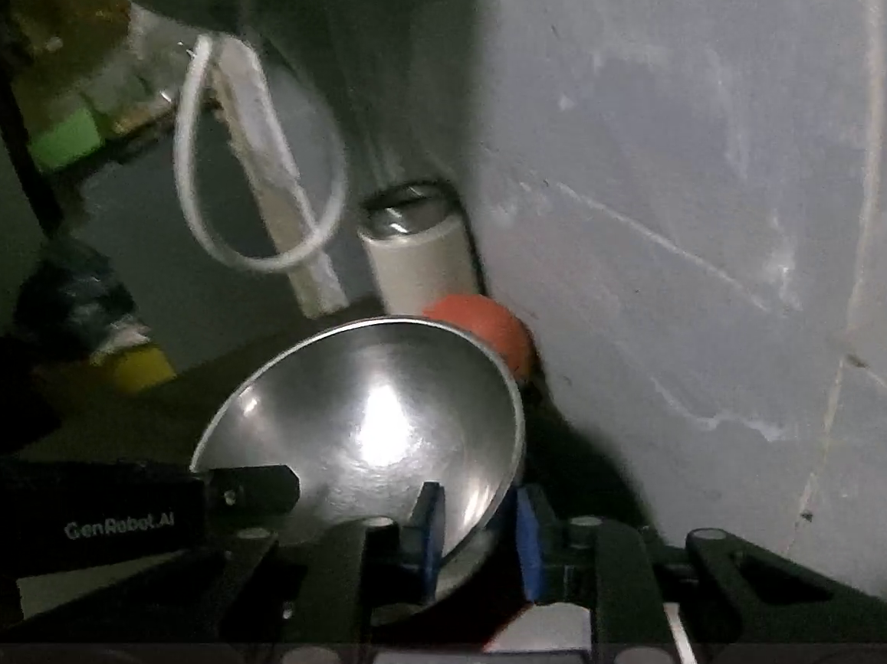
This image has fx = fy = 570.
At full length, the metal lid seen at x=405, y=210 measures close to six centimetres.
From the steel bowl seen at x=384, y=407 to the metal lid seen at x=405, y=210 it is sixteen centimetres.
Of the white hose seen at x=196, y=75 and the steel bowl seen at x=384, y=407, the one with the larger depth is the white hose.
